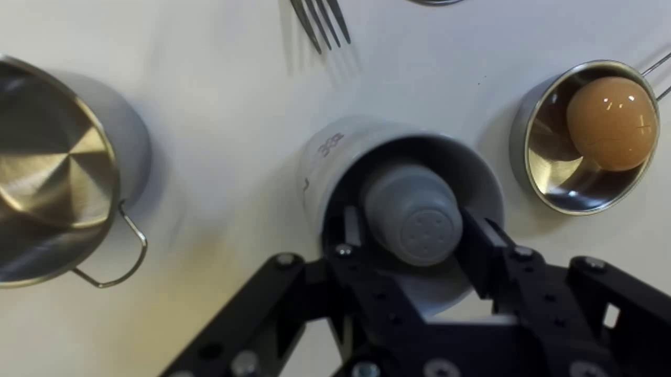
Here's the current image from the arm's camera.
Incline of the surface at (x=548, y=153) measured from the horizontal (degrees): 4
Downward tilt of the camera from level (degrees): 74
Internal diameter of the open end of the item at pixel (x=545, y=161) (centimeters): 8.7
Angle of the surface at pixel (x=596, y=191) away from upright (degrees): 28
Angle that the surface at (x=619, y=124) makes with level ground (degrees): 22
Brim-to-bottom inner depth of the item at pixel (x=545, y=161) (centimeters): 2.1
